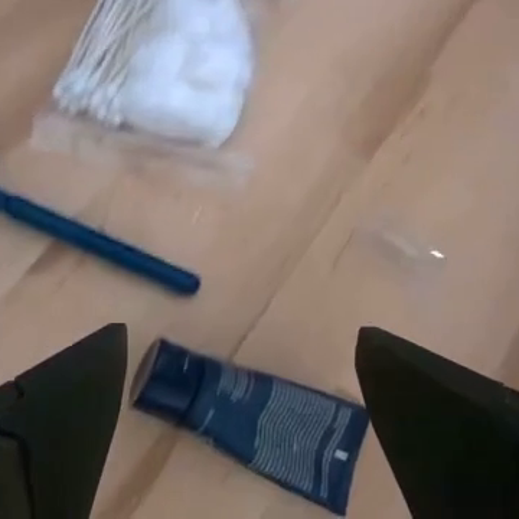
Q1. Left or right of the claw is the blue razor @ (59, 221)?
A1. Left

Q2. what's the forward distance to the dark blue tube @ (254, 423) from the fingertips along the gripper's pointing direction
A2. 4.9 centimeters

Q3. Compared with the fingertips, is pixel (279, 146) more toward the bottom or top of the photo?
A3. Top

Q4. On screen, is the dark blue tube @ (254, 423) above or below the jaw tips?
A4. Below

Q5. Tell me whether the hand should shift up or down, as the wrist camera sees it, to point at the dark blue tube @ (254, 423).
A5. Down

